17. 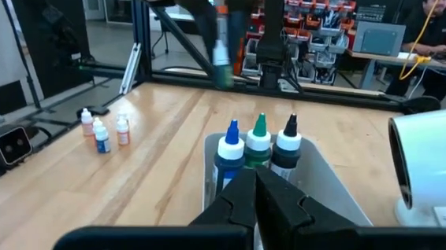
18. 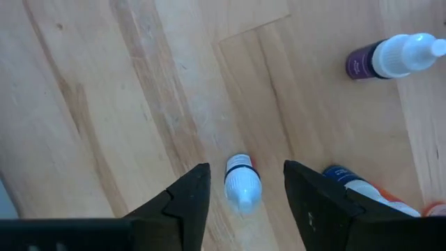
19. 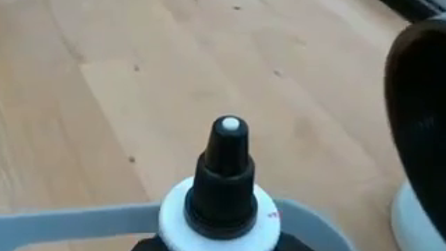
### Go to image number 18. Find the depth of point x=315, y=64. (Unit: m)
0.118

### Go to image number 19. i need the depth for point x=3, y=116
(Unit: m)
0.252

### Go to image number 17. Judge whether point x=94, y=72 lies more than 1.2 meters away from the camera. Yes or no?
No.

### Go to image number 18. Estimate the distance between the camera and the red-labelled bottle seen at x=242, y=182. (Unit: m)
0.095

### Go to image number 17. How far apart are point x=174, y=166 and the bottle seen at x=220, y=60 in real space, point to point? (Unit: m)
0.195

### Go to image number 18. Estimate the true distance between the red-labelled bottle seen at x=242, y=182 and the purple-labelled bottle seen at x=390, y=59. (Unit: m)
0.080

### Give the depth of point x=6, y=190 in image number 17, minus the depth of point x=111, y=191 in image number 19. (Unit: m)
0.092

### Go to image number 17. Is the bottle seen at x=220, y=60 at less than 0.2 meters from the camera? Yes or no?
No.

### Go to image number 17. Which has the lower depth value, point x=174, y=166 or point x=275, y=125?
point x=174, y=166

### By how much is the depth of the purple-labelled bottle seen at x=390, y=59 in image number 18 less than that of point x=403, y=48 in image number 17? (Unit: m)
1.961

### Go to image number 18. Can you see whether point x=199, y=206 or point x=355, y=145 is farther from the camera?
point x=355, y=145

